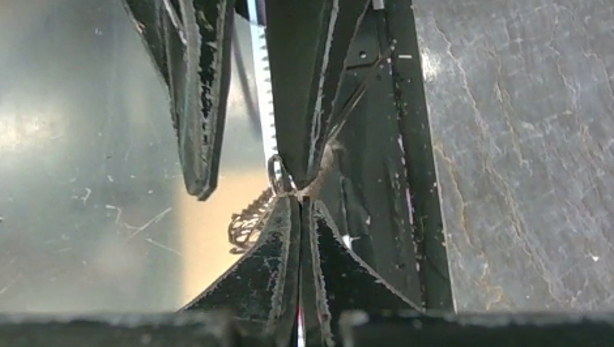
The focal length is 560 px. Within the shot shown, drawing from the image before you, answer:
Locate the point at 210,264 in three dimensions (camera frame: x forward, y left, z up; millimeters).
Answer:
(539, 91, -86)

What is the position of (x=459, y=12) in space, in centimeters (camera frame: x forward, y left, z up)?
(51.0, -14.0, 14.9)

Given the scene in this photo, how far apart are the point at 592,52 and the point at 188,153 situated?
0.466 metres

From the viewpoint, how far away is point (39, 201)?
56.7 cm

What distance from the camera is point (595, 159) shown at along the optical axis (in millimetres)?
490

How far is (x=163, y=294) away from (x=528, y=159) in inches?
14.20

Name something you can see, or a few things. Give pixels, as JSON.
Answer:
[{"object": "keyring", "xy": [277, 178]}, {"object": "short chain", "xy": [251, 219]}]

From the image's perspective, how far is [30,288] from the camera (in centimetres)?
56.7

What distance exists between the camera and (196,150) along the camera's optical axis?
0.425 ft

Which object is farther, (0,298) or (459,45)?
(0,298)

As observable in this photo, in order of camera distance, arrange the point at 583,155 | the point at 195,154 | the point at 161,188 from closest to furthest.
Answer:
the point at 195,154 < the point at 583,155 < the point at 161,188

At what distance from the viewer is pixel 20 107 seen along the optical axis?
0.572 m

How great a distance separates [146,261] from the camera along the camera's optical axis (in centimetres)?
54.9

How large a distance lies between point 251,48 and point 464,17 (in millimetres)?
201

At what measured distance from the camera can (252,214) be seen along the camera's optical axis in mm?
530

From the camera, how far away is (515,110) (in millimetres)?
501

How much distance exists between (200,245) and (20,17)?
0.305 metres

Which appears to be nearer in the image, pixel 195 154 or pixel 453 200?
pixel 195 154
